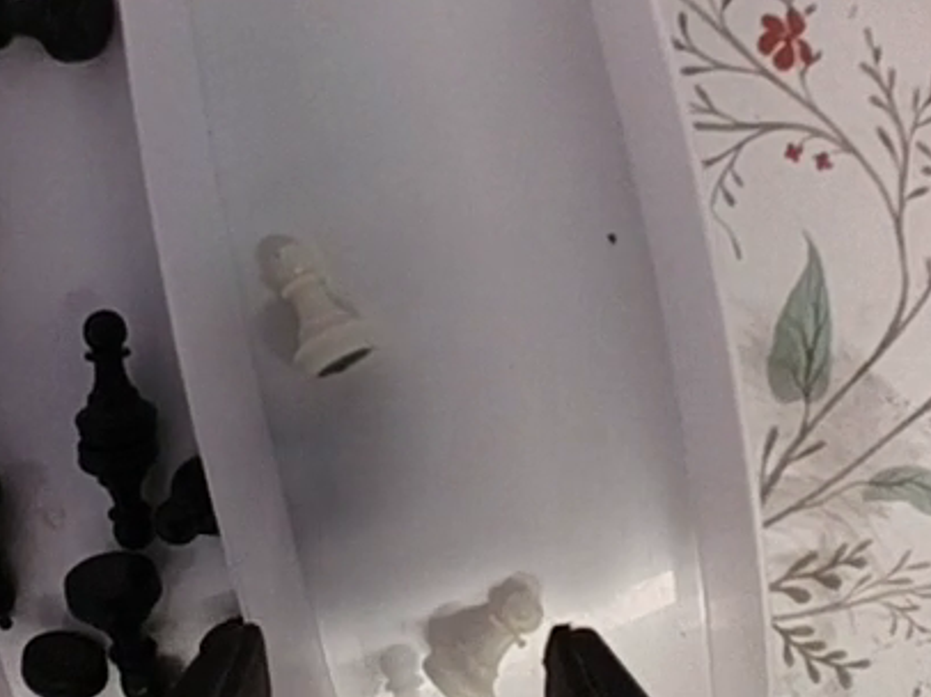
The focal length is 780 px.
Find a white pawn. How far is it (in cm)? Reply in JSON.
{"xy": [335, 340], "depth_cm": 13.3}
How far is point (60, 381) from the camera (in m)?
0.15
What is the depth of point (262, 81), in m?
0.14
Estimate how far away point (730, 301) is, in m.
0.14
